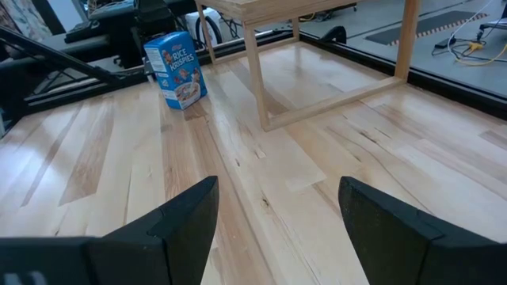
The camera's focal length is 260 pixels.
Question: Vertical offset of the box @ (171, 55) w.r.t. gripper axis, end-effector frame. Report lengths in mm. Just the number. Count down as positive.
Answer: -47

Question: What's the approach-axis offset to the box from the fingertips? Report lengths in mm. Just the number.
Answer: 370

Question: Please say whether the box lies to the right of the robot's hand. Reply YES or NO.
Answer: NO.

